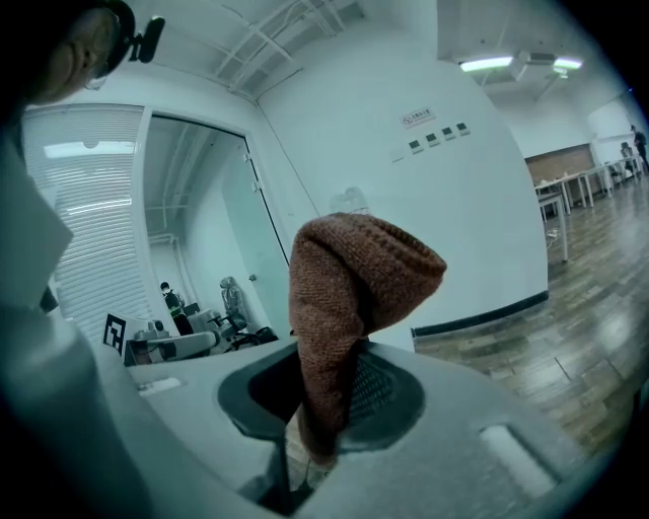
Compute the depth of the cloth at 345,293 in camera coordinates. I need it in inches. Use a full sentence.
The depth of the cloth at 345,293 is 2.6 inches.
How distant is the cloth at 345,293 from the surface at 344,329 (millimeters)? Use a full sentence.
The surface at 344,329 and the cloth at 345,293 are 17 millimeters apart.
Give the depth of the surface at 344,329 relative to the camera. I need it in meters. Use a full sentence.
Along the camera's viewing axis, the surface at 344,329 is 0.067 meters out.
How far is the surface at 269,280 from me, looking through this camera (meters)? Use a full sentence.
The z-distance from the camera to the surface at 269,280 is 1.524 meters.
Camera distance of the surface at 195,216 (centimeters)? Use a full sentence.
From the lens, the surface at 195,216 is about 268.8 centimeters away.
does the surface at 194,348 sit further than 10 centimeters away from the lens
yes
